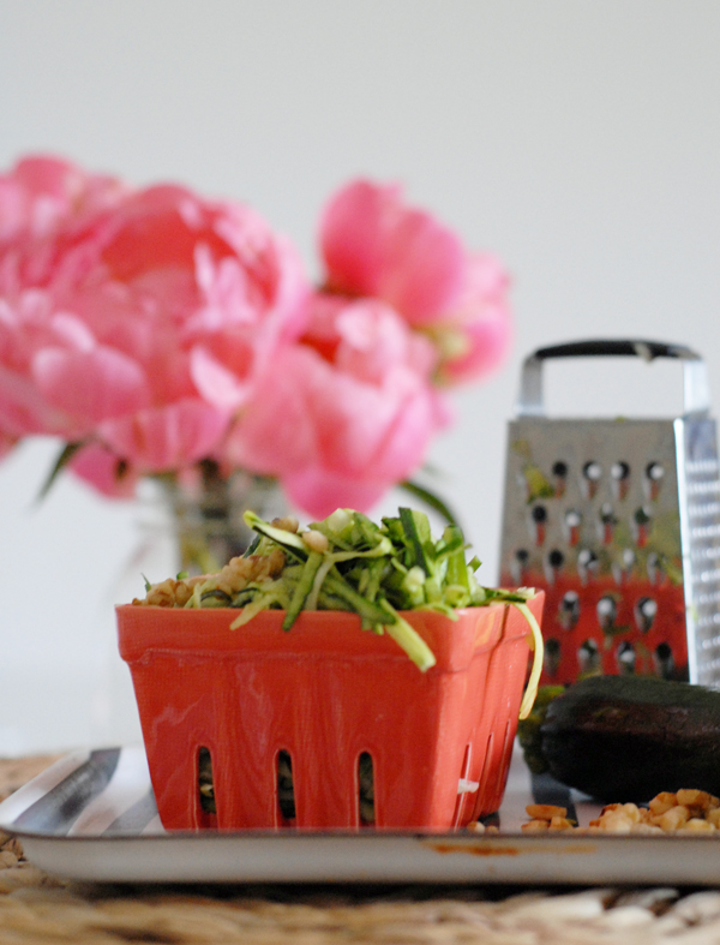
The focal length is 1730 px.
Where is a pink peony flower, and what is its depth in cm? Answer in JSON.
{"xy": [342, 408], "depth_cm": 68.6}
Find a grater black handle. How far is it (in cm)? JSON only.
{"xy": [613, 348], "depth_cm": 78.9}
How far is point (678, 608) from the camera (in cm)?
78.5
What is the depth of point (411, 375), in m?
0.71
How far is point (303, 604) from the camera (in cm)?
58.3
